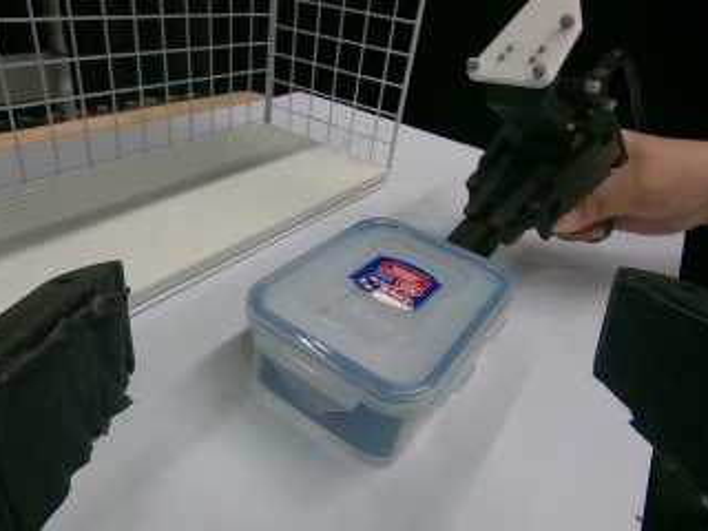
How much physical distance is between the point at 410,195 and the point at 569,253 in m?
0.14

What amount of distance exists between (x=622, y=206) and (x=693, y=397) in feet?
0.86

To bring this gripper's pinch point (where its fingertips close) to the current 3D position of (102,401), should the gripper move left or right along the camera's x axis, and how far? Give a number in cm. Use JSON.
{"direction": "left", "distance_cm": 4.5}

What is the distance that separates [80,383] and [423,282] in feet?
0.59

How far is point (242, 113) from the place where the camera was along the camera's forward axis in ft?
1.74

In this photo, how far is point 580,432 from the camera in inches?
9.47

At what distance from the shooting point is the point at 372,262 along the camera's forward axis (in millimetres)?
243

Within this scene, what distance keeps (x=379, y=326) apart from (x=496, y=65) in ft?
0.52

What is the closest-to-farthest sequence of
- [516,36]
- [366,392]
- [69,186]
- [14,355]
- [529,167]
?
[14,355] < [366,392] < [516,36] < [529,167] < [69,186]

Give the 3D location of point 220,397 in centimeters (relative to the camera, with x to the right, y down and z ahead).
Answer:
(-6.3, 6.2, 22.0)

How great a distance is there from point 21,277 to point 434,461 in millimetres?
229

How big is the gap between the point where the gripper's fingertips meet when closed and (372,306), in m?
0.10

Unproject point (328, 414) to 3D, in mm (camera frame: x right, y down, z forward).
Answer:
(-12, 66, 211)

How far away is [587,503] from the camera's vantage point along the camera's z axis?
0.21 meters

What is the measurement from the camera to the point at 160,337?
24.4cm

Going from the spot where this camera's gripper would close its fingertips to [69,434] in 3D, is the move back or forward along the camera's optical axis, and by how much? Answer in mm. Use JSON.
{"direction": "back", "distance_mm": 44}

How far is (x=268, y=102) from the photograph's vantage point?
49.4 cm

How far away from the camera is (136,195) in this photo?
335 millimetres

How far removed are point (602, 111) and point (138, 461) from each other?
11.16 inches

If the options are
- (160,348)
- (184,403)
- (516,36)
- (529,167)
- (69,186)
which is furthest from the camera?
(69,186)

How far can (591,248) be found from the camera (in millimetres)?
414

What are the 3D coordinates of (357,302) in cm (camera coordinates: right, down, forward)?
(0.1, 1.6, 21.3)

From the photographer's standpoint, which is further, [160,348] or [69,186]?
[69,186]

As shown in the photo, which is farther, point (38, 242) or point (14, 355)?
point (38, 242)

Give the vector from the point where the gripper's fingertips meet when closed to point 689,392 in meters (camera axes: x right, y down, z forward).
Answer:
(0.049, 0.013, -0.036)

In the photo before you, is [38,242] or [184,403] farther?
[38,242]

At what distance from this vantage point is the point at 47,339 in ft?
0.21
